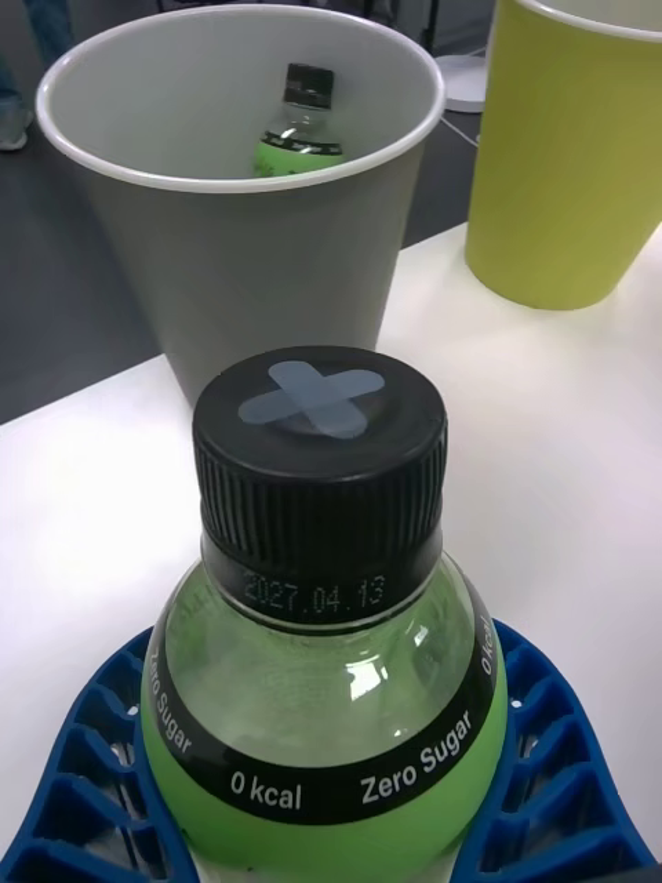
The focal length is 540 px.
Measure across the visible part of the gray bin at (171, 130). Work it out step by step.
Real span ≈ 16.3 cm
Edge pixels: (106, 228), (430, 131)
Span in pixels = √((430 - 106)² + (228 - 131)²) = 338 px
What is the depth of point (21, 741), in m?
0.306
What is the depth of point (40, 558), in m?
0.369
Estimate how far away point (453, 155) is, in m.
2.022
